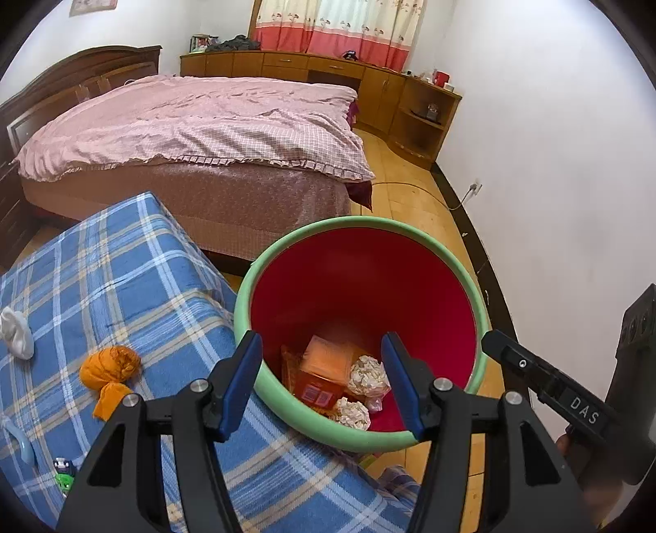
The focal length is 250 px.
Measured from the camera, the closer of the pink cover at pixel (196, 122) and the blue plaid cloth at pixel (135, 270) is the blue plaid cloth.
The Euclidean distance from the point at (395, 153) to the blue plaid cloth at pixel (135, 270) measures 244.8 cm.
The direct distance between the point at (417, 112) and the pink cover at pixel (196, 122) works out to 210.6 cm.
